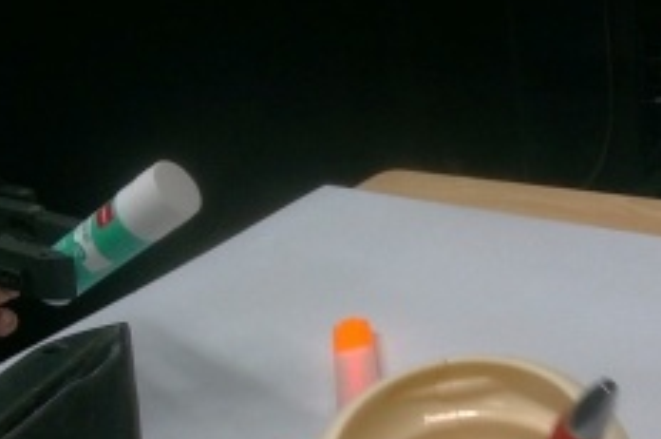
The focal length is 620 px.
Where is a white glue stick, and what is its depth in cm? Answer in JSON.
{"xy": [155, 203], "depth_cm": 25.0}
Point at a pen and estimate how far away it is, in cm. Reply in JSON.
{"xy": [582, 420], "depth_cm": 13.9}
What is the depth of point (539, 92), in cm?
153.8
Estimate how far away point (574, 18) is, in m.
1.423
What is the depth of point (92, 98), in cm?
101.3
